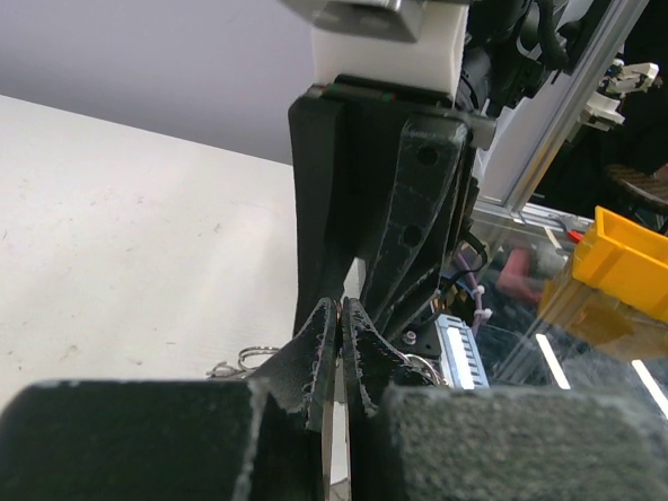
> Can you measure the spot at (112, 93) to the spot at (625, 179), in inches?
~65.4 inches
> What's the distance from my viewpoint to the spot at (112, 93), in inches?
~26.6 inches
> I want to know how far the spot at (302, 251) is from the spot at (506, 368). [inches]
~13.5 inches
